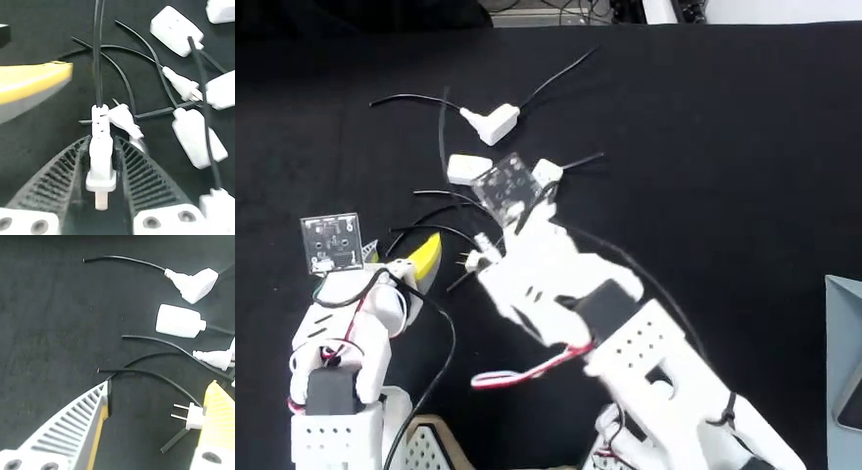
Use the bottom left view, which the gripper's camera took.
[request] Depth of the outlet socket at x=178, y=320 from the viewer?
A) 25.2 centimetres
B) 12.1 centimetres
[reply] A)
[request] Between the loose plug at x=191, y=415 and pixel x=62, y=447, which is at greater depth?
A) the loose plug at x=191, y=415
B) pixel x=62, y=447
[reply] A)
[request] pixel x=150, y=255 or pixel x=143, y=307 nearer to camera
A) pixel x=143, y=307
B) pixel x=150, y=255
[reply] A)
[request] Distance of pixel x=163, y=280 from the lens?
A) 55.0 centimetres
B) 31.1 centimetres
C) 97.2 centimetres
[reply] B)
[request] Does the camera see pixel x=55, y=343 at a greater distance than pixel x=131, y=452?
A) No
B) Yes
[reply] B)
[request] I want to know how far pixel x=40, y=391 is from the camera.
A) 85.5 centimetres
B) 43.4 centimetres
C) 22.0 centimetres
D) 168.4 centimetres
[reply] C)
